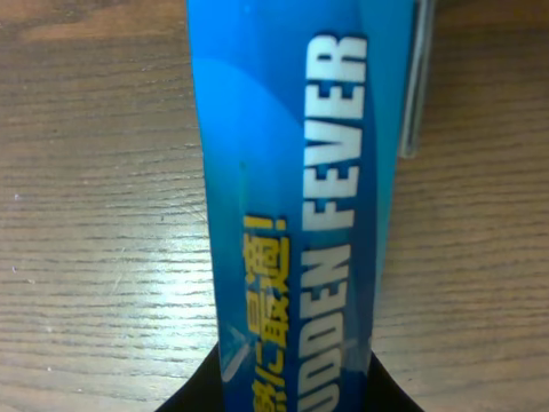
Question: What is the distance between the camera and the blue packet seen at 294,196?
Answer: 49 millimetres.

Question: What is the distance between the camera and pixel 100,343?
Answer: 179 millimetres.

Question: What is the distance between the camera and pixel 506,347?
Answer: 150 millimetres.

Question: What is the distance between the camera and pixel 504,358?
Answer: 152 millimetres.

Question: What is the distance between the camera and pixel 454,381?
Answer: 158 millimetres.

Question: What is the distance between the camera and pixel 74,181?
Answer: 158 millimetres.

